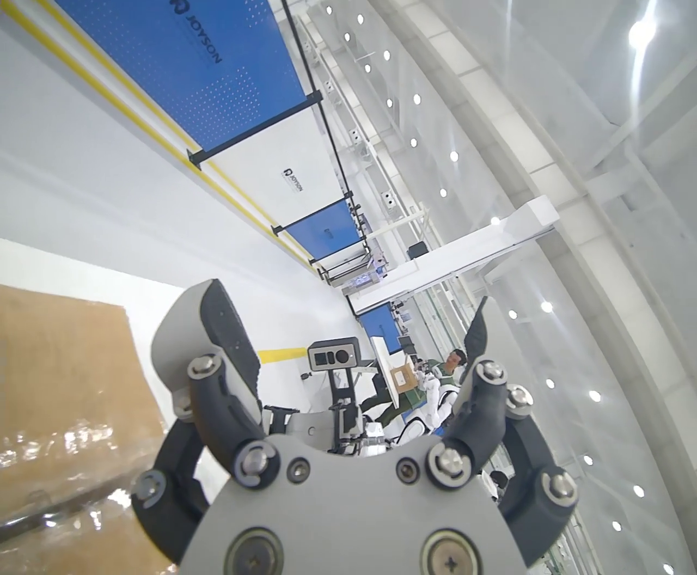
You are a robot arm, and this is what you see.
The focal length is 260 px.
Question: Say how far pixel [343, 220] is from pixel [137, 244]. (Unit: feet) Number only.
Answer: 9.3

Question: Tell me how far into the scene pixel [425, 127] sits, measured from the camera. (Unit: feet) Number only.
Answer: 18.3

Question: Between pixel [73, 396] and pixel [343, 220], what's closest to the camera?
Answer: pixel [73, 396]

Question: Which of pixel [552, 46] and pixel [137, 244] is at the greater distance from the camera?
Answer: pixel [552, 46]

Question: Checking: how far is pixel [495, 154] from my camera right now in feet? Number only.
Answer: 16.5

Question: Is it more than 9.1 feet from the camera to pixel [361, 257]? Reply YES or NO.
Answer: YES.

